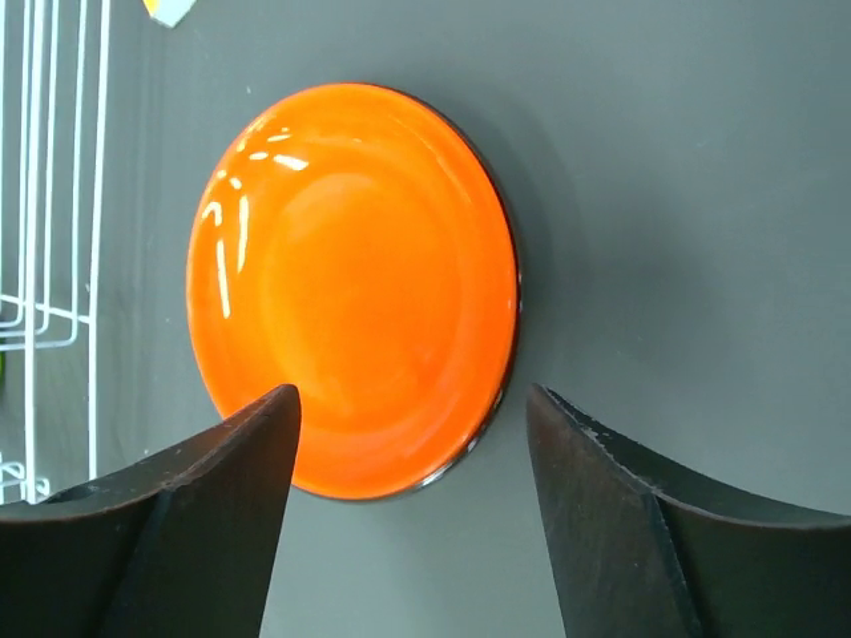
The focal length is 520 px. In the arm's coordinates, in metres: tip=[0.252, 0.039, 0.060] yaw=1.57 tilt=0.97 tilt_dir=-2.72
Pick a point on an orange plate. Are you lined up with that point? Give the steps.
Orange plate: at (353, 266)
Where the gripper would land if lowered straight down: (456, 383)
Offset right in the image ~ -0.046 m
Offset up in the image ~ 0.041 m
Image right, in the arm's axes = (cos(yaw), sin(yaw)) = (cos(1.57), sin(1.57)) = (0.001, 1.000)
Image up, in the arm's axes = (-sin(yaw), cos(yaw)) = (-1.000, 0.001)
Move = offset right * image right + offset up * image up = -0.046 * (0.001, 1.000) + 0.041 * (-1.000, 0.001) = (-0.041, -0.046) m
New position = tip + move = (0.252, 0.039) + (-0.041, -0.046) = (0.211, -0.007) m
Distance to move = sqrt((-0.041)**2 + (-0.046)**2) = 0.062 m
Lined up (within 0.02 m)? 0.062 >= 0.02, so no
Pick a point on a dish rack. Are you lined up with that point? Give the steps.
Dish rack: at (51, 47)
Where the gripper would land if lowered straight down: (456, 383)
Offset right in the image ~ -0.282 m
Offset up in the image ~ 0.185 m
Image right, in the arm's axes = (cos(yaw), sin(yaw)) = (cos(1.57), sin(1.57)) = (0.001, 1.000)
Image up, in the arm's axes = (-sin(yaw), cos(yaw)) = (-1.000, 0.001)
Move = offset right * image right + offset up * image up = -0.282 * (0.001, 1.000) + 0.185 * (-1.000, 0.001) = (-0.185, -0.282) m
New position = tip + move = (0.252, 0.039) + (-0.185, -0.282) = (0.067, -0.243) m
Distance to move = sqrt((-0.185)**2 + (-0.282)**2) = 0.337 m
Lined up (within 0.02 m)? 0.337 >= 0.02, so no
